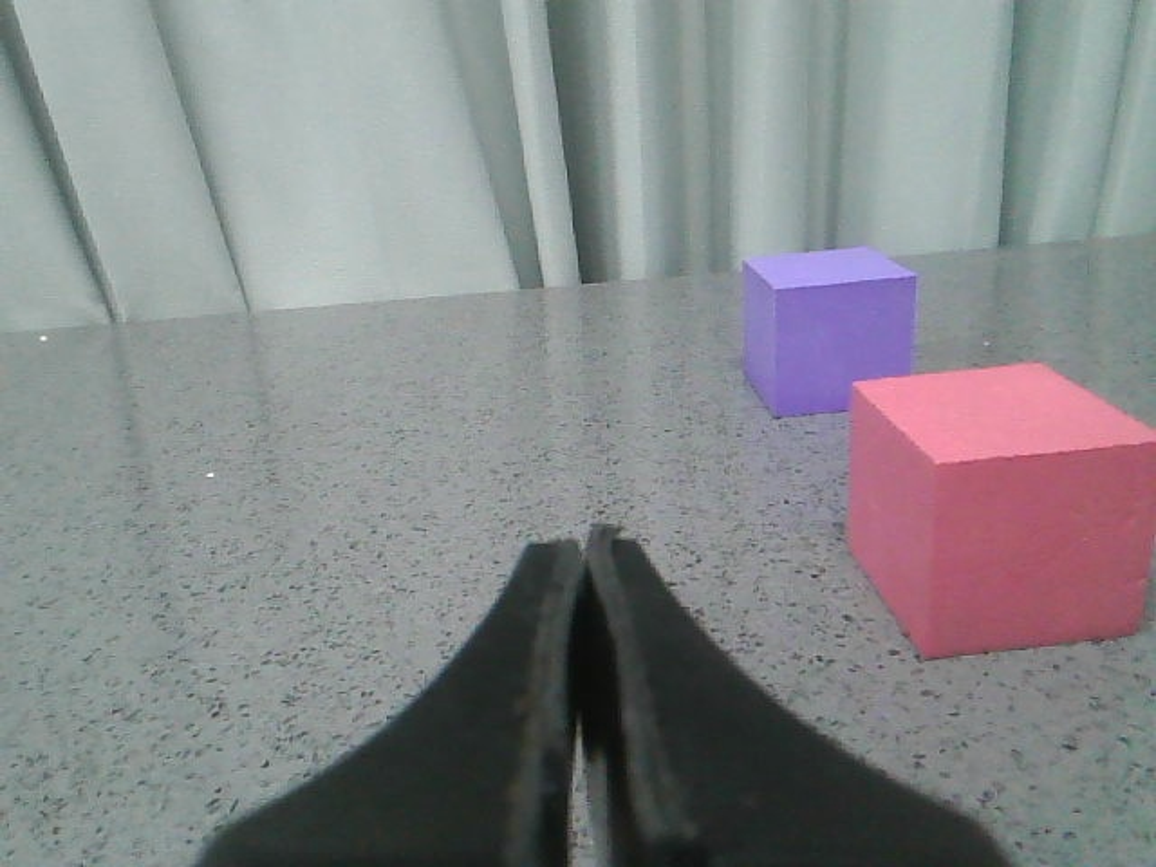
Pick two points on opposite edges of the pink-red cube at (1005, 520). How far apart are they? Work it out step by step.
Actual size ≈ 8.1 cm
Edges: (990, 369), (1018, 647)
Size in pixels = √((1018 − 990)² + (647 − 369)²) = 279 px
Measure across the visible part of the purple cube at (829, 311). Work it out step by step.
Actual size ≈ 7.7 cm
Edges: (828, 252), (831, 411)
Size in pixels = √((831 − 828)² + (411 − 252)²) = 159 px
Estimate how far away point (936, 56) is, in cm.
60.8
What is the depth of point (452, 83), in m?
0.590
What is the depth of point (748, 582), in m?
0.278
